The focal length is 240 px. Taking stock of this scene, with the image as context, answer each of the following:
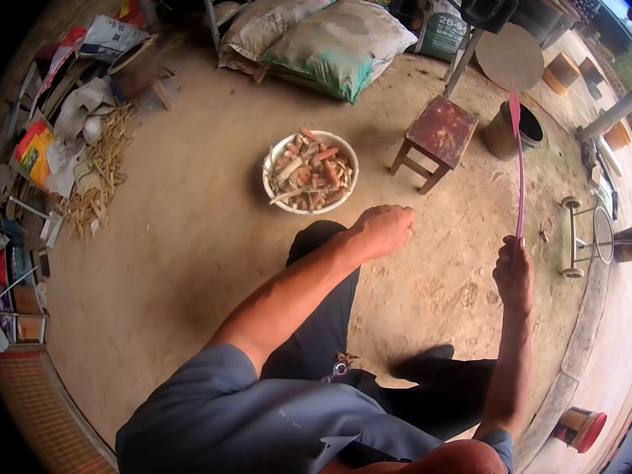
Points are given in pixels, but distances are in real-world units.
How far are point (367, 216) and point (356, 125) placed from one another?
78.5cm

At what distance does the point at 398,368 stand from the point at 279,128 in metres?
1.121

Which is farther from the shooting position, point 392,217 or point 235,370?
point 392,217

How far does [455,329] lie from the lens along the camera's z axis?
823 millimetres

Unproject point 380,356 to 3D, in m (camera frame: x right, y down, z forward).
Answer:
(0.239, 0.459, 0.827)

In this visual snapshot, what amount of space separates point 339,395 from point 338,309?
0.154m

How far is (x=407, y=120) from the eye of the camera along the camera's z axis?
3.307 ft

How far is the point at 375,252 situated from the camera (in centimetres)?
34.9

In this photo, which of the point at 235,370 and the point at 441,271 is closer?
the point at 235,370

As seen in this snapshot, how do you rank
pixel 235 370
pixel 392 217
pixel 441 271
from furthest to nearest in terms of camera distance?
pixel 441 271
pixel 392 217
pixel 235 370

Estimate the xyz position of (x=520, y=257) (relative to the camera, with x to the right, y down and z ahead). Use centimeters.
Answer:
(38.3, 3.8, 33.7)

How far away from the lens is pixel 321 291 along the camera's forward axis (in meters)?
0.347

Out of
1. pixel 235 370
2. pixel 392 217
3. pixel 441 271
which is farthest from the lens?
pixel 441 271

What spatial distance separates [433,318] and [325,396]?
2.326ft

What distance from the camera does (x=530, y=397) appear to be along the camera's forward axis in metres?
0.709

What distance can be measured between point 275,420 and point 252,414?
0.030m

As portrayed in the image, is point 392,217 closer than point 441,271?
Yes

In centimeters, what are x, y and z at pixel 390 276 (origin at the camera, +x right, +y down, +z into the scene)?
(28.0, 15.1, 87.9)

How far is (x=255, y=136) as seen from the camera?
3.379 ft

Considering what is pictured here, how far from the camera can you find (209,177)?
0.993 m

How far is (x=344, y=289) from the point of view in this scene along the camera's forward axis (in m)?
0.409

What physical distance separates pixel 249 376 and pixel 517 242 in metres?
0.511

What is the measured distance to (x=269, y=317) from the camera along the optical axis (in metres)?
0.327
